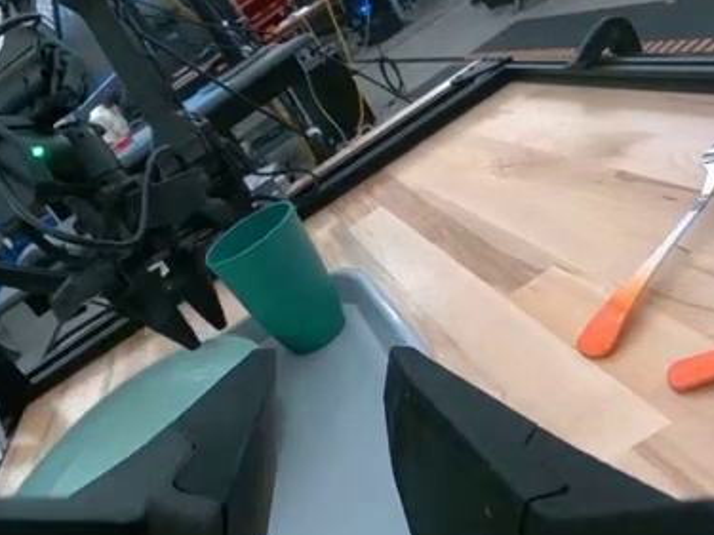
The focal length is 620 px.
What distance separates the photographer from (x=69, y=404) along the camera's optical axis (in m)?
0.71

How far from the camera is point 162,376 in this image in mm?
540

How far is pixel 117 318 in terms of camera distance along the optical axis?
2.686 ft

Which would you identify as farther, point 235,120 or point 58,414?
point 235,120

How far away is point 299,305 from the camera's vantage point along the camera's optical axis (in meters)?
0.47

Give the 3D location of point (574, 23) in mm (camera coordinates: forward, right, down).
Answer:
(4379, 1443, -1646)

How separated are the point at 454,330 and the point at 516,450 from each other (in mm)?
361

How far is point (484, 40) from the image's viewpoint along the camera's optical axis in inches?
198.40

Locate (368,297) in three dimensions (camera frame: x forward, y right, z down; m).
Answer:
(0.485, 0.007, 0.024)

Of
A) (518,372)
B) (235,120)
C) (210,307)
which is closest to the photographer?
(518,372)

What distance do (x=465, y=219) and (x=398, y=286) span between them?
91 mm

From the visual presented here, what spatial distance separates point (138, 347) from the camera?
74.3 cm

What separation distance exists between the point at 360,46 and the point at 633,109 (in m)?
5.05

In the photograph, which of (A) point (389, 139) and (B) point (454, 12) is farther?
(B) point (454, 12)

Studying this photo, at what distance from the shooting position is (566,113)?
63.3 cm

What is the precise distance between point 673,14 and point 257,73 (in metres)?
3.26

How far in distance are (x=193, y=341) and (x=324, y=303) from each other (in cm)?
11.5

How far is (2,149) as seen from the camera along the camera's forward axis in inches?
15.74

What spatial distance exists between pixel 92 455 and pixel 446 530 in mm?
526

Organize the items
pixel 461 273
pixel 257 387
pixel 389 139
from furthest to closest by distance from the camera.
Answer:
pixel 389 139 → pixel 461 273 → pixel 257 387

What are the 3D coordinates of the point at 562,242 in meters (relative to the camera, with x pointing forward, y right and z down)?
(0.449, 0.140, -0.017)

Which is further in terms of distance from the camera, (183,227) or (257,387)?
(183,227)

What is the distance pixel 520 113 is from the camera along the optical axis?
0.70 meters
